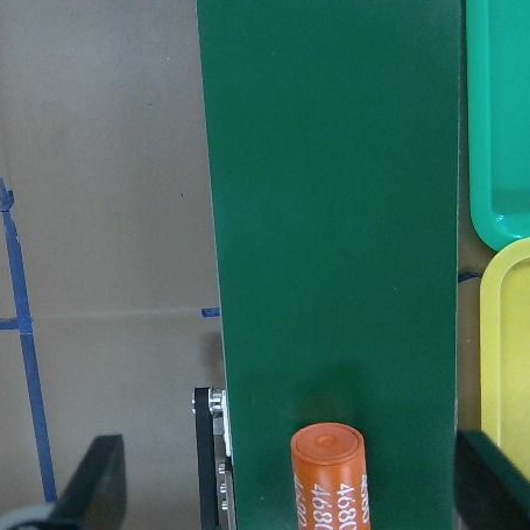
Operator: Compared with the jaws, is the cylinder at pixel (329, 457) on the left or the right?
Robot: right
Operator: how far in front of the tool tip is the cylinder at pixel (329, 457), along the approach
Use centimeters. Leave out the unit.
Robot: 14.3
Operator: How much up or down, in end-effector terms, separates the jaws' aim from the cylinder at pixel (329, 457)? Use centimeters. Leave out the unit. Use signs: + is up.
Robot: -7.4
